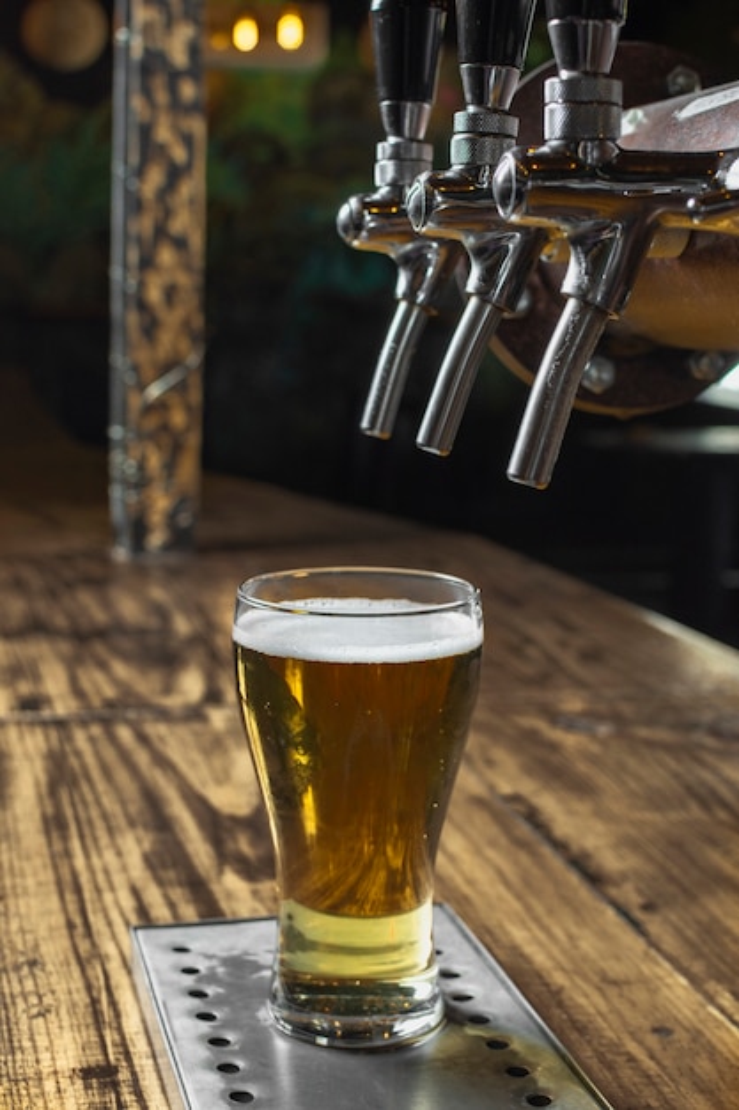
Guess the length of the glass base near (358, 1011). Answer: Approximately 5 centimetres
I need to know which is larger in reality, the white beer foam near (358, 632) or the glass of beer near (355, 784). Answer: The glass of beer
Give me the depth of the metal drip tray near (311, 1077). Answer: Approximately 73 centimetres
